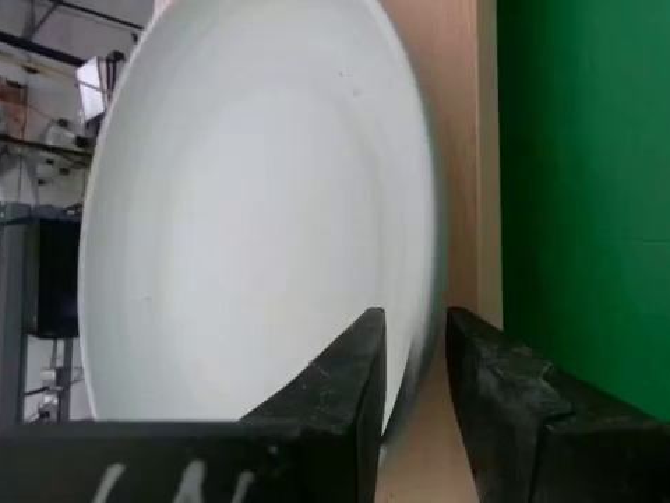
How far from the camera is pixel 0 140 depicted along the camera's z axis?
2.903 meters

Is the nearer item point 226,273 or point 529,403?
point 529,403

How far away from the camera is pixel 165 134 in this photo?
0.215m

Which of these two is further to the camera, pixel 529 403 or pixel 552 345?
pixel 552 345

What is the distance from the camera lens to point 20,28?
3.865 metres

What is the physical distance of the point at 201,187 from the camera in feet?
0.677

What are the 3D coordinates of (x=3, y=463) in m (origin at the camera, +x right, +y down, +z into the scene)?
(-0.027, 0.017, 0.039)

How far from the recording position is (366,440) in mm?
69

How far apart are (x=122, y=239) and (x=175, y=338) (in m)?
0.056

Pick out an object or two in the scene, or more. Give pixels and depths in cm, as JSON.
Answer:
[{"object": "shelf", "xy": [459, 166], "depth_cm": 11.4}]

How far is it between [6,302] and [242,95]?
230.5 centimetres

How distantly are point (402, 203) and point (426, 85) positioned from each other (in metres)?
0.033

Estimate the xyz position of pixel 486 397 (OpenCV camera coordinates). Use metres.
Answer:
(0.027, 0.026, 0.078)

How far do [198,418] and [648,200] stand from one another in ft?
0.586

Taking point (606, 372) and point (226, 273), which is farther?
point (226, 273)

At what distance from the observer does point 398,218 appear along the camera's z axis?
0.419ft

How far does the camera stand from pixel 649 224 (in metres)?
0.120

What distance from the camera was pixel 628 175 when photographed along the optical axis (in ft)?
0.408
